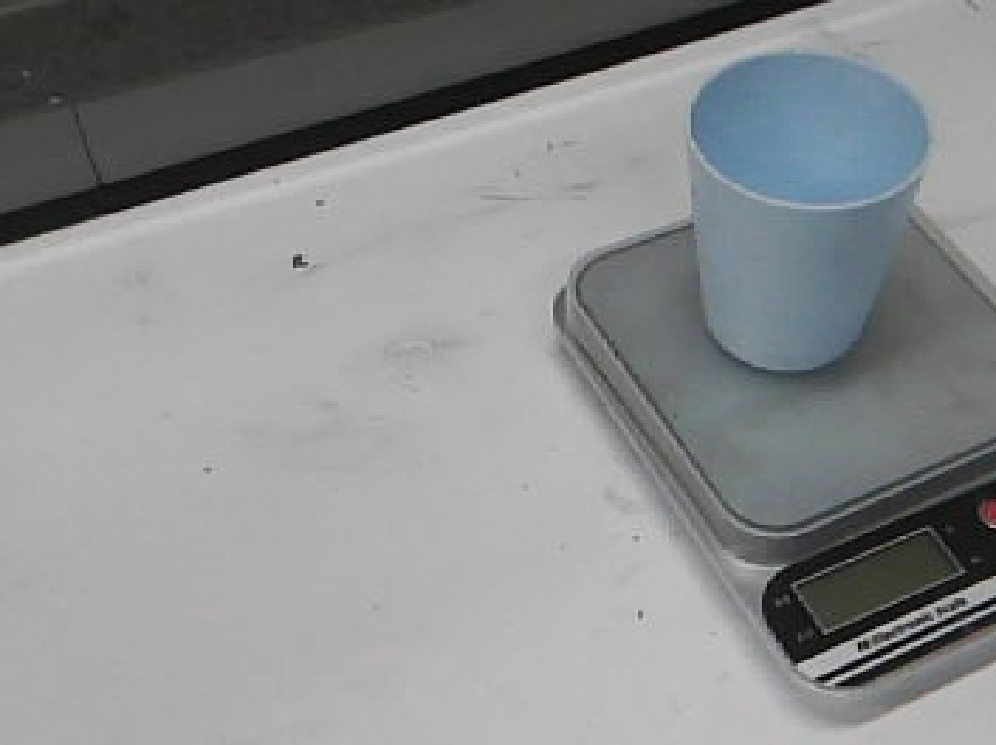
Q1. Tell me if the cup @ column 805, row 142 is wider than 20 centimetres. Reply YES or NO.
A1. NO

